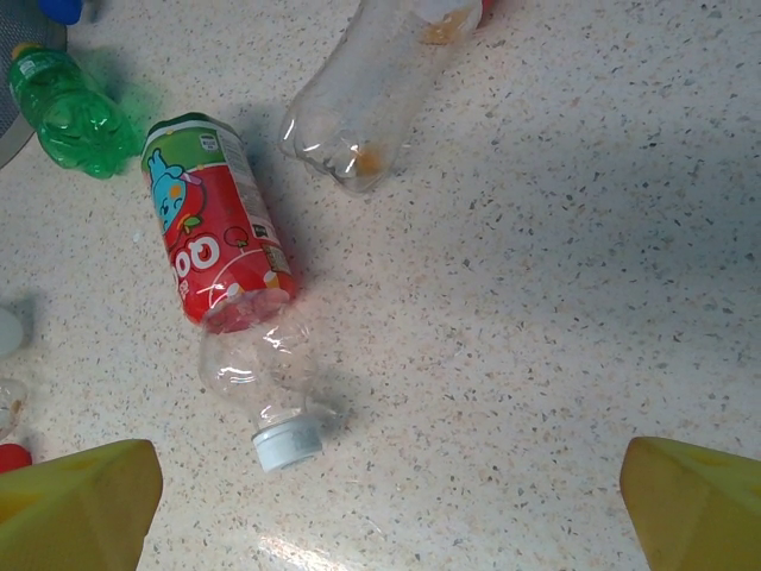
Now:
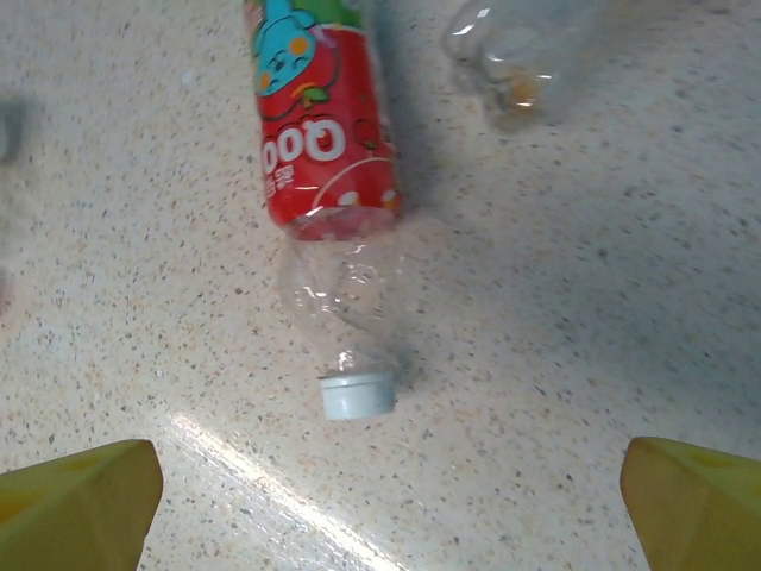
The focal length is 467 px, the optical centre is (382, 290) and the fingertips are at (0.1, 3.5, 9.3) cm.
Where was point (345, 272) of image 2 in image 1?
[274, 347]
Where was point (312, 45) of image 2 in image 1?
[183, 188]
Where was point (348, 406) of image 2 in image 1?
[274, 456]
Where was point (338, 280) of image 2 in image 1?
[272, 355]
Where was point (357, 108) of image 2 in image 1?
[226, 220]
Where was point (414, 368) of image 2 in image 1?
[346, 410]
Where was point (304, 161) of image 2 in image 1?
[194, 272]
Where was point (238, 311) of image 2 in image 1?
[206, 407]
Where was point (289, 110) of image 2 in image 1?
[178, 239]
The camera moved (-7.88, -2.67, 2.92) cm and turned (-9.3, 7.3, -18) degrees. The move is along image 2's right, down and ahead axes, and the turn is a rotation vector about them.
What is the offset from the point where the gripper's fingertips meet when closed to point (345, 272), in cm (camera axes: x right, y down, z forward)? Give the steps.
In image 1: (274, 347)
Lens distortion: small
Corrected for the turn = (274, 347) rotated by (9.3, -7.3, 18) degrees = (209, 226)
Parallax in x = 209 - 345 = -136 px
Pixels from centre = 209 - 382 = -173 px
Depth = (focal length * move right - pixels from centre * move ahead) / parallax = (467 * (-7.88) - (-173) * 2.92) / (-136) = (-3679.96 - (-505.16)) / (-136) = -3174.8 / (-136) = 23.3 cm
Right of the camera = (x - centre x) * depth / focal length = (345 - 382) * 23.3 / 467 = -1.8 cm
Down from the camera = (y - centre y) * depth / focal length = (272 - 290) * 23.3 / 467 = -0.9 cm
Offset = (right, down, depth) - fingertips = (-1.8, -0.9, 23.3) - (0.1, 3.5, 9.3) = (-1.9, -4.4, 14.0) cm
Between the fingers? no
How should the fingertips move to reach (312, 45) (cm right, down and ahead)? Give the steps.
In image 1: (183, 188)
Lens distortion: small
Corrected for the turn = (183, 188) rotated by (9.3, -7.3, 18) degrees = (154, 21)
Parallax in x = 154 - 312 = -158 px
Pixels from centre = 154 - 382 = -228 px
Depth = (focal length * move right - pixels from centre * move ahead) / parallax = (467 * (-7.88) - (-228) * 2.92) / (-158) = (-3679.96 - (-665.76)) / (-158) = -3014.2 / (-158) = 19.1 cm
Right of the camera = (x - centre x) * depth / focal length = (312 - 382) * 19.1 / 467 = -2.9 cm
Down from the camera = (y - centre y) * depth / focal length = (45 - 290) * 19.1 / 467 = -10.0 cm
Offset = (right, down, depth) - fingertips = (-2.9, -10.0, 19.1) - (0.1, 3.5, 9.3) = (-3.0, -13.5, 9.8) cm
Between the fingers? no
